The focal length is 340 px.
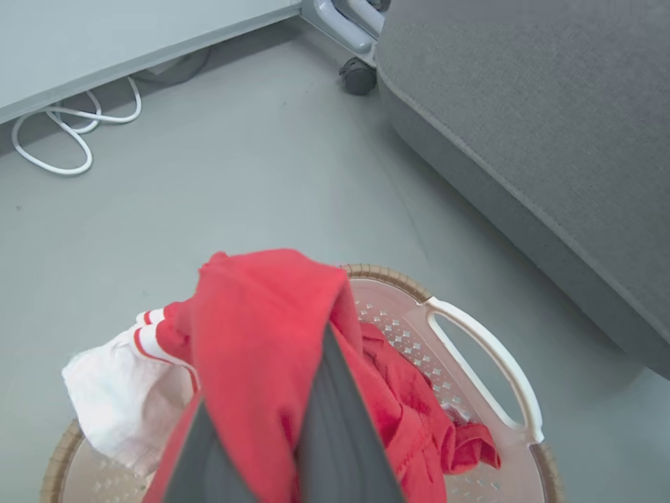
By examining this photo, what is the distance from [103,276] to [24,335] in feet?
0.338

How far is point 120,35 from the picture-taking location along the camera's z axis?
0.409 metres

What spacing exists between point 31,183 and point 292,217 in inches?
14.48

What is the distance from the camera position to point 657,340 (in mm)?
350

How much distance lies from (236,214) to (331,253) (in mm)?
140

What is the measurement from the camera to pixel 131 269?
39.2 centimetres

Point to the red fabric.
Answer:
[255,328]

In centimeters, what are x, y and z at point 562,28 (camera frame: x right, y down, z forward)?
(18.5, -18.1, 28.6)

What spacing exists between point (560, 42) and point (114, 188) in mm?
519

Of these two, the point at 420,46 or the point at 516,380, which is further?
the point at 420,46

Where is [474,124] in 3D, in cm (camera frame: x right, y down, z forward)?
(15.0, -13.8, 38.4)

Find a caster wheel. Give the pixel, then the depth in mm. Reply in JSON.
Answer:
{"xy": [357, 75], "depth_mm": 583}

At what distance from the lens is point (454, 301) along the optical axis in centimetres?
45.8

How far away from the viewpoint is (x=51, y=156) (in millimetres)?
436

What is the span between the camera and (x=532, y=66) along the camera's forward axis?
0.314 meters

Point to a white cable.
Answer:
(88, 154)

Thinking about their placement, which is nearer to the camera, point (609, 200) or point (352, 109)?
point (609, 200)

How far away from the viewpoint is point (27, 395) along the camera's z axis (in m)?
0.311

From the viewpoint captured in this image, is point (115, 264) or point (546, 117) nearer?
point (546, 117)

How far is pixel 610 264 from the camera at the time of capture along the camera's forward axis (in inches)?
13.65
